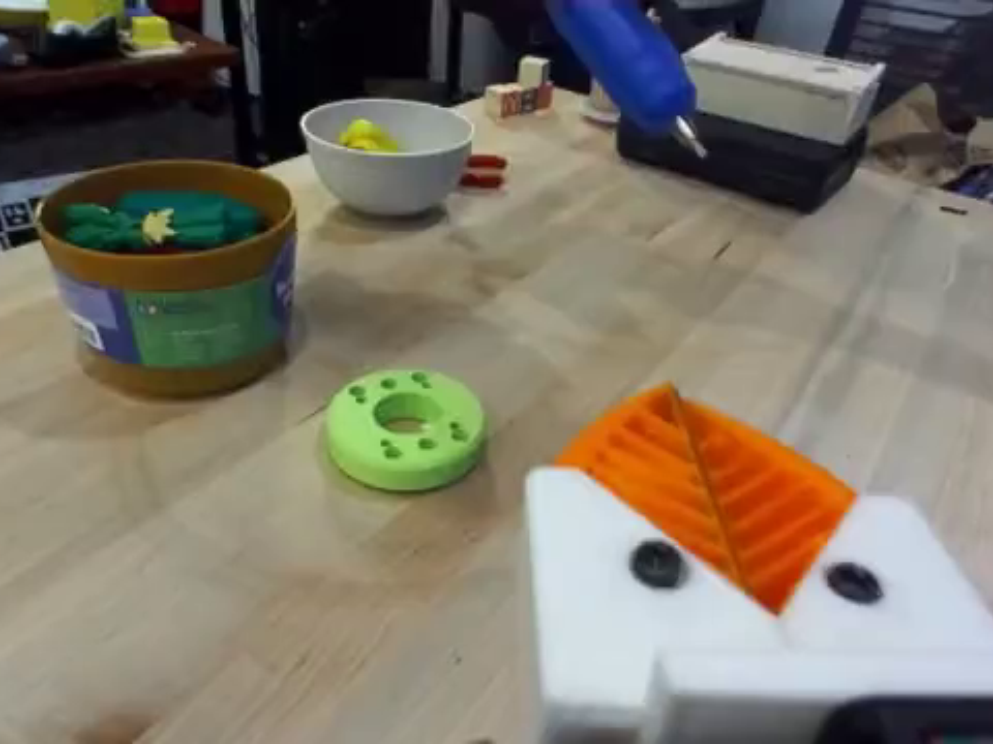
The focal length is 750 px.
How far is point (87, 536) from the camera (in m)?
0.36
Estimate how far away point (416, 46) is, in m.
2.50
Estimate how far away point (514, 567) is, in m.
0.36
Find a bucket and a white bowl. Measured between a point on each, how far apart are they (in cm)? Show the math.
Bucket: at (181, 317), depth ~ 40.4 cm
White bowl: at (394, 184), depth ~ 62.1 cm
Gap across the image ~ 15.4 cm
Depth gap = 62.1 - 40.4 = 21.7 cm
Distance = sqrt(gap across the image**2 + depth gap**2) = sqrt(15.4**2 + 21.7**2) = 26.6 cm
